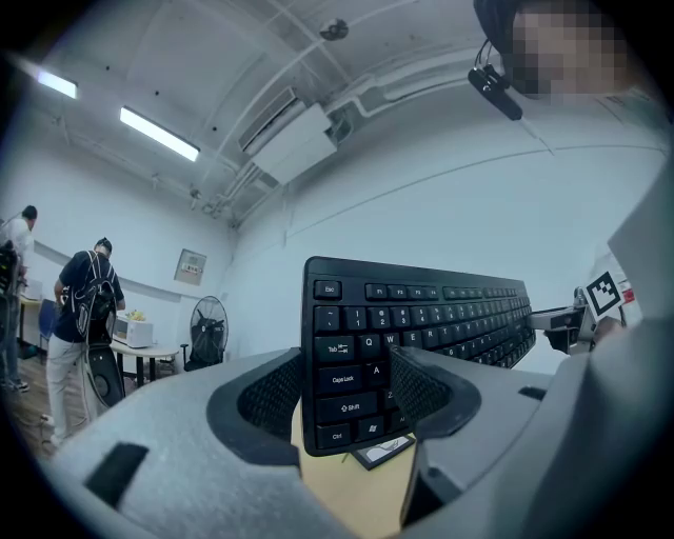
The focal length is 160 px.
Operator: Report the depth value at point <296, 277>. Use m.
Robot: 1.462 m.
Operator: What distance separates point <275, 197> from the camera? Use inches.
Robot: 88.6 in.
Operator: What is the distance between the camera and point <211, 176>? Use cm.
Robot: 183.4 cm.
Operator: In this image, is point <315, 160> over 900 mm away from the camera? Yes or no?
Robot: Yes.
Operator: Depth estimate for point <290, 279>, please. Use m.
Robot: 1.507 m.
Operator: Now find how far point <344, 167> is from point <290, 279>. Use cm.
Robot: 133.1 cm.
